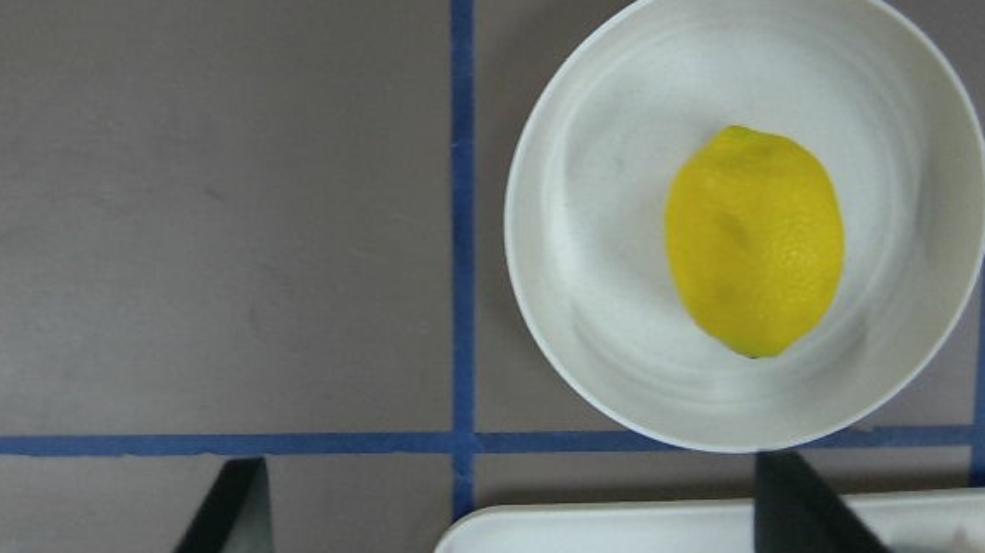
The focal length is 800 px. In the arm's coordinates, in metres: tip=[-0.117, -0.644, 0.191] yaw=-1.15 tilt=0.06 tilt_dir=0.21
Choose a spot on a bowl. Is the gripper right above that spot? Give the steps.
Bowl: pixel (790, 52)
Spot straight below the gripper: (471, 290)
Offset right in the image ≈ 0.137 m
Offset up in the image ≈ 0.101 m
Image right, in the arm's axes = (cos(yaw), sin(yaw)) = (cos(-1.15), sin(-1.15)) = (0.408, -0.913)
Image up, in the arm's axes = (-sin(yaw), cos(yaw)) = (0.913, 0.408)
Move = offset right · image right + offset up · image up = 0.137 · (0.408, -0.913) + 0.101 · (0.913, 0.408) = (0.148, -0.084) m
Goal = tip + move = (-0.117, -0.644) + (0.148, -0.084) = (0.031, -0.728) m
Distance to move = √(0.148² + (-0.084)²) = 0.170 m
Lined up (within 0.02 m)? 0.170 ≥ 0.02, so no
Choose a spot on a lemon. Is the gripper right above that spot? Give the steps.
Lemon: pixel (755, 232)
Spot straight below the gripper: (471, 290)
Offset right in the image ≈ 0.101 m
Offset up in the image ≈ 0.032 m
Image right, in the arm's axes = (cos(yaw), sin(yaw)) = (cos(-1.15), sin(-1.15)) = (0.408, -0.913)
Image up, in the arm's axes = (-sin(yaw), cos(yaw)) = (0.913, 0.408)
Move = offset right · image right + offset up · image up = 0.101 · (0.408, -0.913) + 0.032 · (0.913, 0.408) = (0.070, -0.079) m
Goal = tip + move = (-0.117, -0.644) + (0.070, -0.079) = (-0.047, -0.723) m
Distance to move = √(0.070² + (-0.079)²) = 0.106 m
Lined up (within 0.02 m)? 0.106 ≥ 0.02, so no
